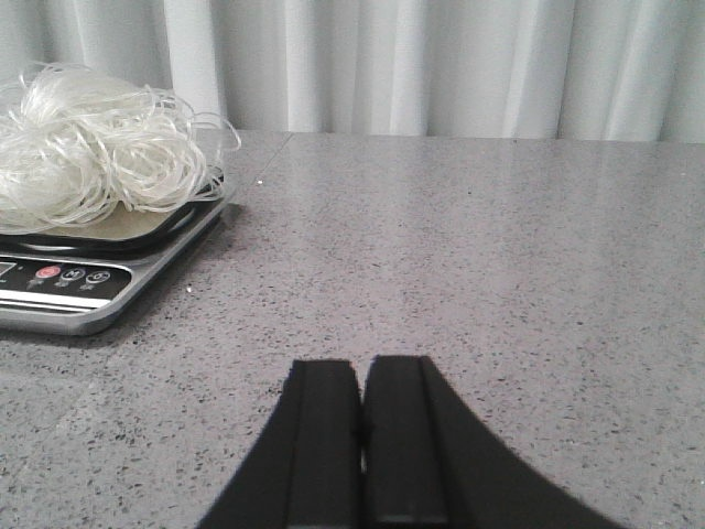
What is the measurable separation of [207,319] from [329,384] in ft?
0.695

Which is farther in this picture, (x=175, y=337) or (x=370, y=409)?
(x=175, y=337)

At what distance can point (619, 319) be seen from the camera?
30.4 cm

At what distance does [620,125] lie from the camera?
65.9 cm

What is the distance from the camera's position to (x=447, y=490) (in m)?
0.074

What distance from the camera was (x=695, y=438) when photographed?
0.222 meters

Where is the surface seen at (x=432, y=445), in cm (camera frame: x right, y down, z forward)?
(1.3, 3.0, 8.3)

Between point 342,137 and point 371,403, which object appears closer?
point 371,403

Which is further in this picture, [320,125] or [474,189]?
[320,125]

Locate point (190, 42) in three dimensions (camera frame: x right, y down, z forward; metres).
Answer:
(-0.194, -0.255, 0.666)

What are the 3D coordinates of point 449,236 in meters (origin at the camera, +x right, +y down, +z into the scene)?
(0.075, -0.011, 0.403)

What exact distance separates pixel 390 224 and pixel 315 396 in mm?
332

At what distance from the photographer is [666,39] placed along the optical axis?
2.003 feet

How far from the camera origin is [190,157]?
1.116 ft

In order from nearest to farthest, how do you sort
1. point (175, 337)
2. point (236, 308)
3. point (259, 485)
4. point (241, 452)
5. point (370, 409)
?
1. point (259, 485)
2. point (370, 409)
3. point (241, 452)
4. point (175, 337)
5. point (236, 308)

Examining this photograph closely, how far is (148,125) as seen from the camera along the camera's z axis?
0.335m

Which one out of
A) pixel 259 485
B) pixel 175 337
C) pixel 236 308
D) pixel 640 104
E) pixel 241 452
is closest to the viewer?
pixel 259 485

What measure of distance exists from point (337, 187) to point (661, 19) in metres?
0.416

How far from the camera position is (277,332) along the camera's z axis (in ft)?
0.944

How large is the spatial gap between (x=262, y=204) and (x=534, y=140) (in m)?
0.374

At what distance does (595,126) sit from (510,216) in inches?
12.51

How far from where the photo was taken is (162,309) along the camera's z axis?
0.306 meters

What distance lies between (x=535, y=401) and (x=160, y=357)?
0.177 m
